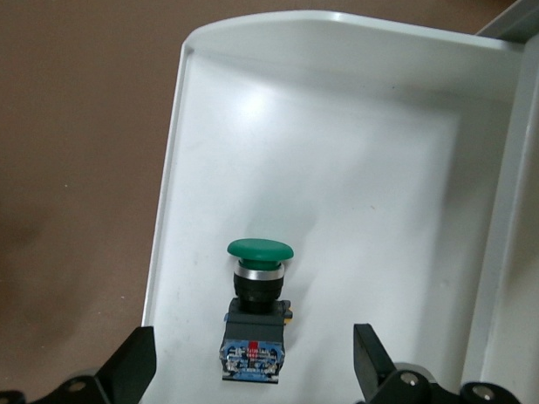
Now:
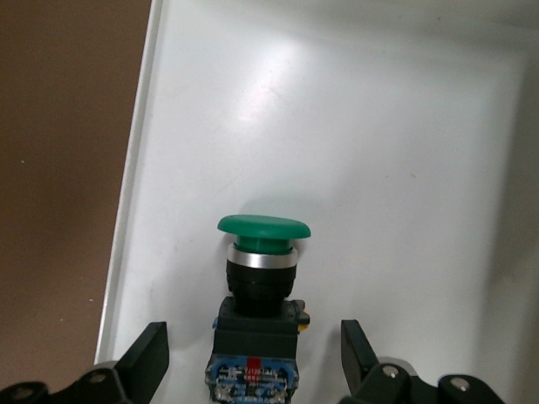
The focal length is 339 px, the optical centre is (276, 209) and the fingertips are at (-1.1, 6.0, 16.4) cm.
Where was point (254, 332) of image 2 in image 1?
[253, 323]
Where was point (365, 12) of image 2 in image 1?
[337, 83]
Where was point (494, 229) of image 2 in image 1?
[433, 247]
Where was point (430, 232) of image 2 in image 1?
[385, 249]
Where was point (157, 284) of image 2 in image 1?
[182, 289]
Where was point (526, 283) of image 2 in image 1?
[456, 286]
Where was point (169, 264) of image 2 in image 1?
[191, 274]
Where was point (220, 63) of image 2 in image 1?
[227, 123]
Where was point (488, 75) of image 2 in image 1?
[430, 130]
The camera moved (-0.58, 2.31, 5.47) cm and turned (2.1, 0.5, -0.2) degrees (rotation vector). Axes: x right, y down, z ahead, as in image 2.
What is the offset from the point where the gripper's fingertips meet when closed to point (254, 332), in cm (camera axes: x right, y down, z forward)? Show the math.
Match in image 1: (253, 323)
Lens distortion: small
Corrected for the turn = (253, 323) rotated by (-2.1, -0.5, 0.2) degrees = (249, 337)
Disparity in x = 249 - 254 = -5 px, too small to triangulate
Depth ~ 12.9 cm
Right of the camera = (x - centre x) * depth / focal length = (254 - 276) * 12.9 / 339 = -0.8 cm
Down from the camera = (y - centre y) * depth / focal length = (332 - 209) * 12.9 / 339 = 4.7 cm
From the fingertips = (right, down, depth) - fingertips = (-0.8, 4.7, 12.9) - (-1.1, 6.0, 16.4) = (0.3, -1.3, -3.5) cm
Would the fingertips close on that exact spot? maybe
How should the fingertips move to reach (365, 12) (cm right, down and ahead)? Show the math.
Match in image 1: (337, 83)
Lens distortion: small
Corrected for the turn = (337, 83) rotated by (-2.1, -0.5, 0.2) degrees = (334, 97)
Disparity in y = 97 - 12 = 85 px
Pixels from centre = 97 - 209 = -112 px
Depth = (focal length * move down - pixels from centre * move ahead) / disparity = (339 * 2.31 - (-112) * 5.47) / 85 = (783.09 - (-612.64)) / 85 = 1395.73 / 85 = 16.4 cm
Right of the camera = (x - centre x) * depth / focal length = (365 - 276) * 16.4 / 339 = 4.3 cm
Down from the camera = (y - centre y) * depth / focal length = (12 - 209) * 16.4 / 339 = -9.5 cm
From the fingertips = (right, down, depth) - fingertips = (4.3, -9.5, 16.4) - (-1.1, 6.0, 16.4) = (5.4, -15.5, 0.0) cm
Would the fingertips close on that exact spot? no
